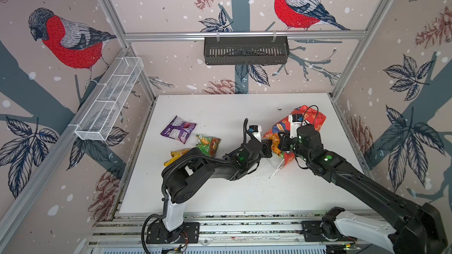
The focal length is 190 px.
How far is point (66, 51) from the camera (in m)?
0.65
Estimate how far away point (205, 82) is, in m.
1.20
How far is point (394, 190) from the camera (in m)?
0.80
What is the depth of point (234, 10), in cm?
88.4
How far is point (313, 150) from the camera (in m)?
0.59
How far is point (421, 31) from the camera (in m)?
0.66
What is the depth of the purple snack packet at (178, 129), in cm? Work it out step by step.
Physical span ≈ 10.5 cm
Endpoints: (174, 138), (182, 120)
Span in the image = √((182 − 174)² + (138 − 120)²) = 20 px
Distance from the camera = focal length × physical span / span in the image = 190 × 10.5 / 20 = 99.8 cm
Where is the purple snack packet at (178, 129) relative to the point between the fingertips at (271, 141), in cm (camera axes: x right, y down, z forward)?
-47.0, -4.4, 13.1
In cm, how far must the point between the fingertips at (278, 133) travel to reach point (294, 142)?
13.2
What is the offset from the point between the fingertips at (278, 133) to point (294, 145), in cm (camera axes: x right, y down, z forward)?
2.6, 3.0, -13.0
